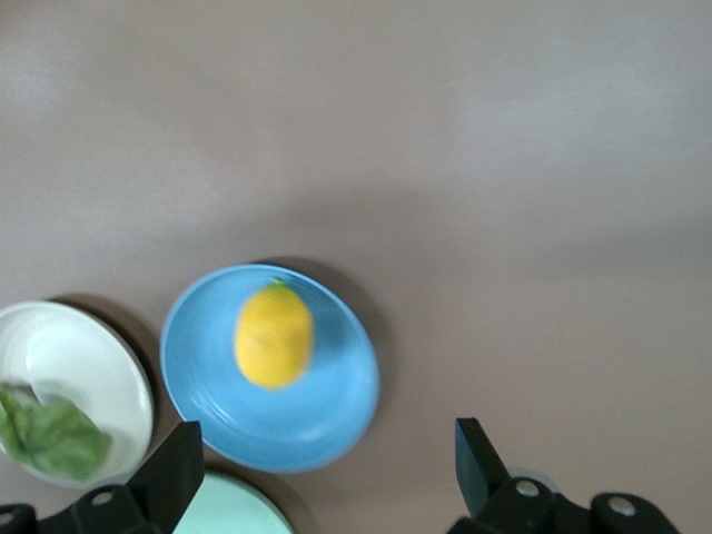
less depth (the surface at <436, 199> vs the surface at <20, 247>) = surface at <436, 199>
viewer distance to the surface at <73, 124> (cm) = 39.6
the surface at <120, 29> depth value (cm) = 36.9
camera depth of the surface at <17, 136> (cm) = 40.8
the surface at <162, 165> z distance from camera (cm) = 39.0
